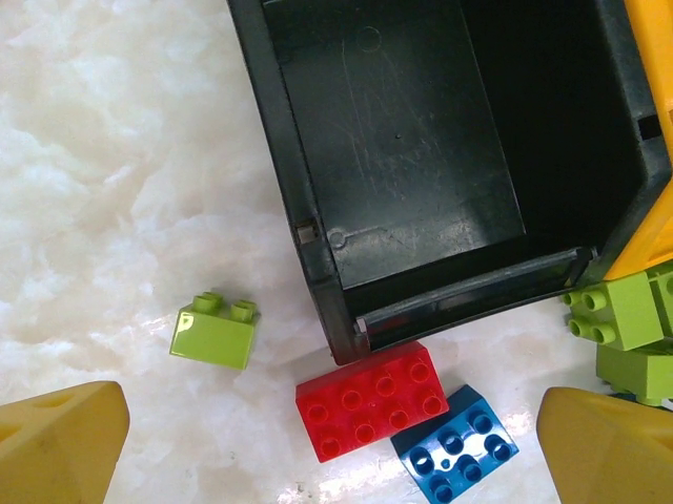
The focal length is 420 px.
more remote of the black bin seen at (400, 158) and the lime brick seen at (216, 331): The black bin.
width across the lime brick seen at (216, 331): 1.2 inches.
the red brick seen at (370, 412) camera depth: 7.2 inches.
